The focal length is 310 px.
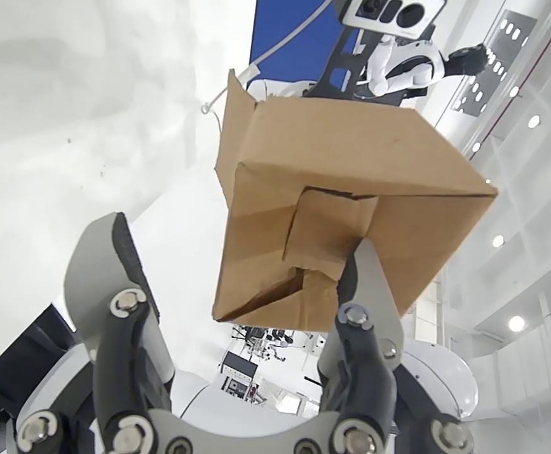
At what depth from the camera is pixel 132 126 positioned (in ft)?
1.038

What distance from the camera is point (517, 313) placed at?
514.1 cm

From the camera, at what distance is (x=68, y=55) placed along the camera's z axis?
0.709 feet

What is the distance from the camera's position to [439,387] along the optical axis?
17.26 inches

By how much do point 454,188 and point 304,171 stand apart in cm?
4.9

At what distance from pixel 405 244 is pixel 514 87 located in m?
7.851

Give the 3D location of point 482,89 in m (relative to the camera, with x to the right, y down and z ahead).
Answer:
(3.969, -2.634, 6.170)

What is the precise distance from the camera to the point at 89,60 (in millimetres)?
235

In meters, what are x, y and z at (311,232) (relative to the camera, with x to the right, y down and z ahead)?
(0.014, 0.002, 0.120)

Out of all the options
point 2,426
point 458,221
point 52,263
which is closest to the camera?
point 458,221

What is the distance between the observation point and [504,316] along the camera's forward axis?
5281mm

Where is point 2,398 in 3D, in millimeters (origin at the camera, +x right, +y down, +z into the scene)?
(-599, 378, 564)

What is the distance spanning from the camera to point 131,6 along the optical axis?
25.7 centimetres

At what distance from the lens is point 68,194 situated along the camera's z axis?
0.264 meters

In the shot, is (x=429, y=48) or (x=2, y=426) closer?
(x=2, y=426)

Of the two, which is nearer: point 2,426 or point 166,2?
point 166,2

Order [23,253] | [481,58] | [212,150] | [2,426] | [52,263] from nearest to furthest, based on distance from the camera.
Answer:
[23,253] < [52,263] < [212,150] < [2,426] < [481,58]

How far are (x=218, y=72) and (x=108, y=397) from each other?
47.7 cm

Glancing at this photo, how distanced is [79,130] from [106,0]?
0.107 m

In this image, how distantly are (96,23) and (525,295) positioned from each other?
250.95 inches

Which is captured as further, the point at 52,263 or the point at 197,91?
the point at 197,91

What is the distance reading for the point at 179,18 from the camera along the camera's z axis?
324 millimetres

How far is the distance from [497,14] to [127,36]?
293.61 inches
